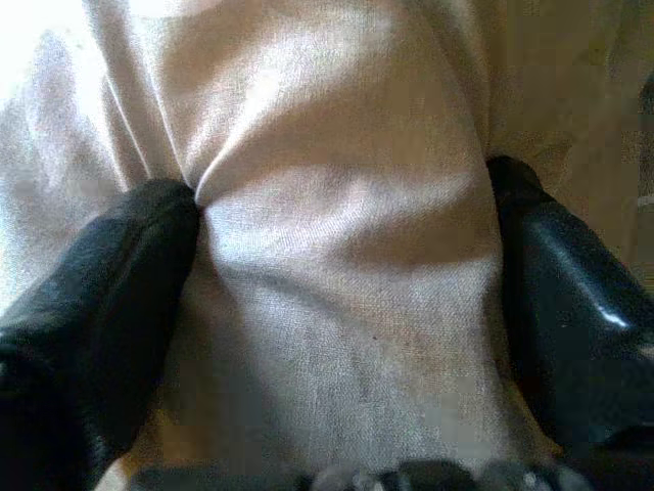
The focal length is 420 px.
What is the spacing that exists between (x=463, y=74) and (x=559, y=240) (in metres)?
0.036

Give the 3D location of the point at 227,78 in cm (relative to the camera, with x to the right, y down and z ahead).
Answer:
(-1.9, -3.0, 7.5)

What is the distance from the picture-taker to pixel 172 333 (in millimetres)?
82

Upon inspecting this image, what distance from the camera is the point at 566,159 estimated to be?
9.9cm

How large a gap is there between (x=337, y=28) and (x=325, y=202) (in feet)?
0.096

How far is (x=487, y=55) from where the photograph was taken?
7.9cm

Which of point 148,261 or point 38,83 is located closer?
point 148,261

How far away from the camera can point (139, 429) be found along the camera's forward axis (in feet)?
0.230

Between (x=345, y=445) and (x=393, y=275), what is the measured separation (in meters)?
0.032

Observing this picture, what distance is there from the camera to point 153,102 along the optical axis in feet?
0.272

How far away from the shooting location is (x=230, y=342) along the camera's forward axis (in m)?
0.081

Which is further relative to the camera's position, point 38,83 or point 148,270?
point 38,83

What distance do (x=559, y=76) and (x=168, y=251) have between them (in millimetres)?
89

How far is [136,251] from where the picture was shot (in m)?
0.065

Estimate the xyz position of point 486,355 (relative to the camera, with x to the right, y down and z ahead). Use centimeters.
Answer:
(2.8, 2.0, 7.2)

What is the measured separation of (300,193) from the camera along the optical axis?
0.252 feet

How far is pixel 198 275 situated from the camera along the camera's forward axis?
85mm

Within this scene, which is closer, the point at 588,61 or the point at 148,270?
the point at 148,270

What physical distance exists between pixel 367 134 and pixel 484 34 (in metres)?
0.031

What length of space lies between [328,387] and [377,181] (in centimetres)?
3.8

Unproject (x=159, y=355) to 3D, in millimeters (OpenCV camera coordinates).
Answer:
(-32, 21, 77)
